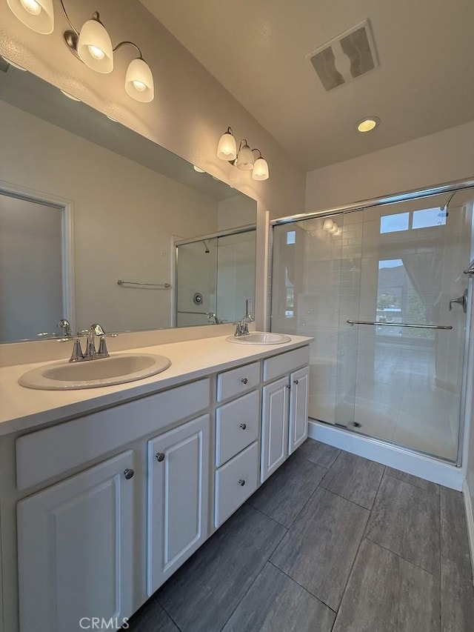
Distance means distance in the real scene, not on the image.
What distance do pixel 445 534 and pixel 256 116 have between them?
9.02 feet

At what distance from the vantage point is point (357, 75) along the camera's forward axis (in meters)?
1.48

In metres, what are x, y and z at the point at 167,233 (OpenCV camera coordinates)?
(-0.39, -0.46, 1.38)

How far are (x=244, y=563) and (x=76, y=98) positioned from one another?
6.61 ft

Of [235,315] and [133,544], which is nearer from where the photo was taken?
[133,544]

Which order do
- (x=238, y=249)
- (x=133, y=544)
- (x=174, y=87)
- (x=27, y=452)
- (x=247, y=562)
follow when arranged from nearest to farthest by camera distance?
(x=27, y=452)
(x=133, y=544)
(x=247, y=562)
(x=174, y=87)
(x=238, y=249)

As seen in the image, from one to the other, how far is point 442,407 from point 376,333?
0.73 m

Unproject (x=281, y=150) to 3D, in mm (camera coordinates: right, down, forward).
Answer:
(396, -1464, 2197)

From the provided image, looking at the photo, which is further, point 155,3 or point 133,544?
point 155,3

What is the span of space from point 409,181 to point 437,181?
185 millimetres

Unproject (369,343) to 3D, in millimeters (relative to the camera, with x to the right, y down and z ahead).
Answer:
(1247, 257, 2334)

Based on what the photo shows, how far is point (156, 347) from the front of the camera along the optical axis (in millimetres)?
1300

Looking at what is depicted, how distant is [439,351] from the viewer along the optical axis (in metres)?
2.03

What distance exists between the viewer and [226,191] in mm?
1703

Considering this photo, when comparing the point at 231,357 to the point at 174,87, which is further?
the point at 174,87

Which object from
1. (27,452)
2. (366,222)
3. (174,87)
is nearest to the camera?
(27,452)

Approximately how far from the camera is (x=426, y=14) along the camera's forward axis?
1.17 meters

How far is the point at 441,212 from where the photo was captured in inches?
78.5

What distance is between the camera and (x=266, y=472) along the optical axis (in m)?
1.34

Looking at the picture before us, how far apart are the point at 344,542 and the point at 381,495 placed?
1.45 ft

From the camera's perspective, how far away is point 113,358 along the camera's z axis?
1010 mm

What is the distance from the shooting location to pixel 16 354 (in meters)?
0.90

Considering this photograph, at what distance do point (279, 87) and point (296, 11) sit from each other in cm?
41
